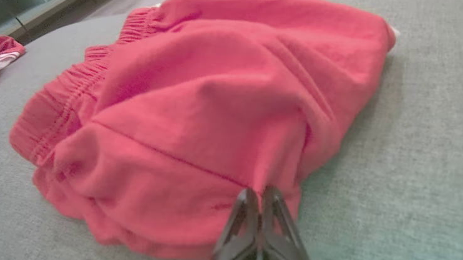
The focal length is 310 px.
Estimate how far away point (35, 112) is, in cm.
14.8
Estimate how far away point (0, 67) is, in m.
0.381
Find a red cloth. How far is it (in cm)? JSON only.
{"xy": [204, 109], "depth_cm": 10.4}
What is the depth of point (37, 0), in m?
1.714
